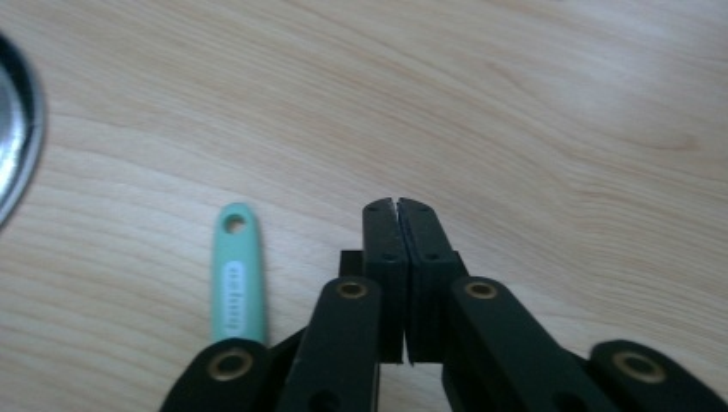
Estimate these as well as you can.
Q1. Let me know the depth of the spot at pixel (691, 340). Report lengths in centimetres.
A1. 13.8

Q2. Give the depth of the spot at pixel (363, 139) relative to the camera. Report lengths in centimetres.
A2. 15.7

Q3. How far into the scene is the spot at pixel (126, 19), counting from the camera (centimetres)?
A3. 16.9

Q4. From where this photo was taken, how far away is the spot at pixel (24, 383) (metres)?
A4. 0.118

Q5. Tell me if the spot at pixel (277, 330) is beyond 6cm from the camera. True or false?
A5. True.

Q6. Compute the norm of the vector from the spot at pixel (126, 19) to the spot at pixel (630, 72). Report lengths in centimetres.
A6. 24.0

